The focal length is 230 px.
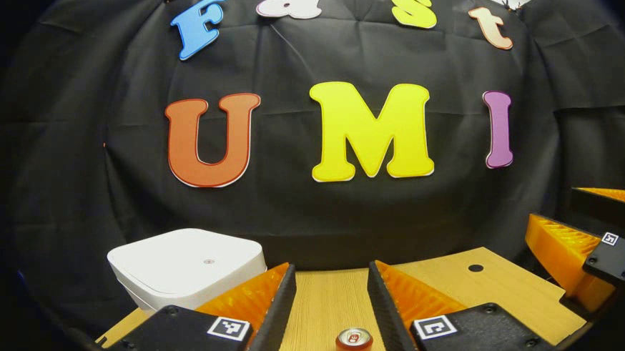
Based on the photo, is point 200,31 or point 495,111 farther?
point 200,31

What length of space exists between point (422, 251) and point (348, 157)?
0.343 meters

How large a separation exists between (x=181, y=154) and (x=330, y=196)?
406 mm

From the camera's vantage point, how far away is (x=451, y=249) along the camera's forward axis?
506 mm

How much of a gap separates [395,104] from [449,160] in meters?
0.203

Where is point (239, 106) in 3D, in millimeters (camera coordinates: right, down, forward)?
(-180, -189, 514)

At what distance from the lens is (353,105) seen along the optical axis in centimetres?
48.4

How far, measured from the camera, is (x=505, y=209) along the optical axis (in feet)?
1.568

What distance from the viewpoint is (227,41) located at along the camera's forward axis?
0.512 meters

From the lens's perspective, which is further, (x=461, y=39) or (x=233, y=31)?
(x=233, y=31)

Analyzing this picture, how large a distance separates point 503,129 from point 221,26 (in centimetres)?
88.0

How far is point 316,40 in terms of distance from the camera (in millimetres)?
480

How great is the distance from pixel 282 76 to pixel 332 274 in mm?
585

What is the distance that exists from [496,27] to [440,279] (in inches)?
34.18

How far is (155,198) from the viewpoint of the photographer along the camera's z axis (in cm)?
57.0

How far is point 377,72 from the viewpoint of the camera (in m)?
0.464

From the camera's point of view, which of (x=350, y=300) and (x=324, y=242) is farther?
(x=324, y=242)

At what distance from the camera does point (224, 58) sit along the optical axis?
0.515 meters

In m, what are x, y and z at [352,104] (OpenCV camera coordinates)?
(0.088, -0.181, 0.484)

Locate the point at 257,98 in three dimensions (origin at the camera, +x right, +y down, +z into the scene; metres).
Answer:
(-0.137, -0.208, 0.509)

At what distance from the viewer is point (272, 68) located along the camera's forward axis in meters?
0.502
